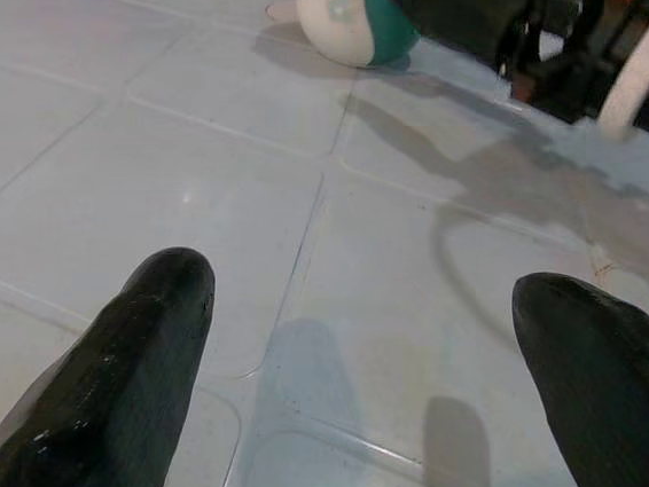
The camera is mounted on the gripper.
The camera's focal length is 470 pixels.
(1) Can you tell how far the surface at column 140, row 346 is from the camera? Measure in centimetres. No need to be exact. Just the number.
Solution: 7
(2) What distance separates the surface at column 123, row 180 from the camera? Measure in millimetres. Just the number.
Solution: 179
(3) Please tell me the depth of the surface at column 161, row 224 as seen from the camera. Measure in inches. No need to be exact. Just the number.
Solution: 7
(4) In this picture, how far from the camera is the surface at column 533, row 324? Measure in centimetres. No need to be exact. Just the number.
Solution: 9
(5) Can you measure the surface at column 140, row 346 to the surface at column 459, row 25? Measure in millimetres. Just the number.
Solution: 171
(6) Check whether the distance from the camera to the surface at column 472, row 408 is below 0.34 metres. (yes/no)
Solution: Yes
